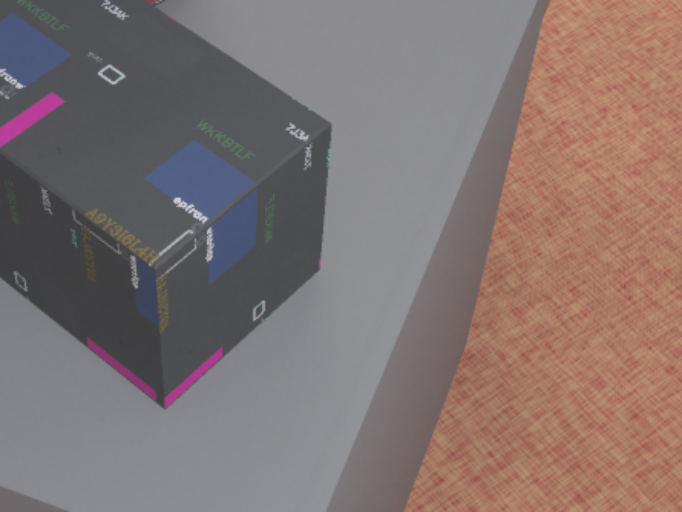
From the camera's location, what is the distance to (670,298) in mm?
783

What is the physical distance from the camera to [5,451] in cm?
38.5

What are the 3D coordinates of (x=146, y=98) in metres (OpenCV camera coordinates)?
(-0.053, -0.043, 0.377)

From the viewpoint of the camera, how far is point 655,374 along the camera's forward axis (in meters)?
0.75

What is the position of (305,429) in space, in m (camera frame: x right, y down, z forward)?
(-0.010, 0.050, 0.395)

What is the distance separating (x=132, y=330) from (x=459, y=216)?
0.491 ft

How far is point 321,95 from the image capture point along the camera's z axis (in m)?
0.48

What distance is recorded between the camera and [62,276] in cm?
38.6

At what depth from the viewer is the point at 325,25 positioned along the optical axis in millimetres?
498

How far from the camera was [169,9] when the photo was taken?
0.50 m

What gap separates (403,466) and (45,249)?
0.852ft

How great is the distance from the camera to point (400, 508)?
0.66 metres

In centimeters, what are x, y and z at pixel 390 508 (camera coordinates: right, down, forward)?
(2.1, 10.9, 59.7)

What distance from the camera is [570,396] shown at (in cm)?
73.9
